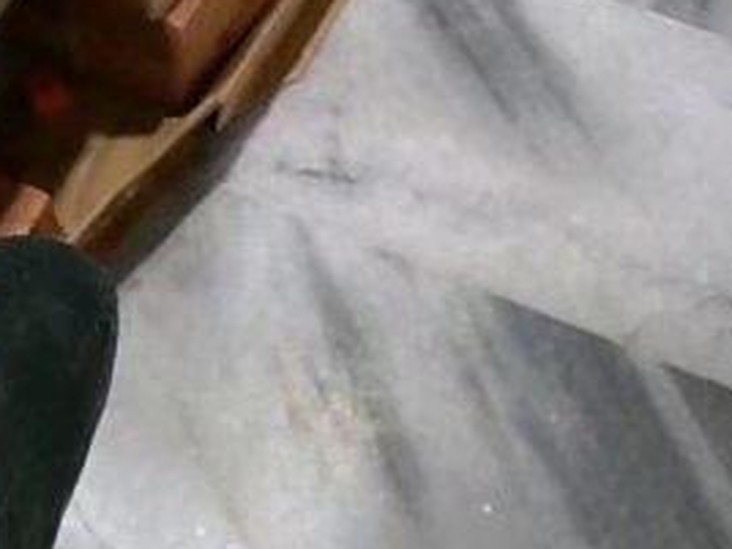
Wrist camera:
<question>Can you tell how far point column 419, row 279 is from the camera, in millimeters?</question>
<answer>838</answer>
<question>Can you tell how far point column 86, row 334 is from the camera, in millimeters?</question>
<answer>96</answer>
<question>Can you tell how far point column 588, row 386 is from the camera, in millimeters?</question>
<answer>808</answer>
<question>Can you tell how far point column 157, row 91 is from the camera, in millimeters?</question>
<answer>856</answer>
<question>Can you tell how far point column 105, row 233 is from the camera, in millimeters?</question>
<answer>810</answer>
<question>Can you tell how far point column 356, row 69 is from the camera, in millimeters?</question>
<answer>916</answer>
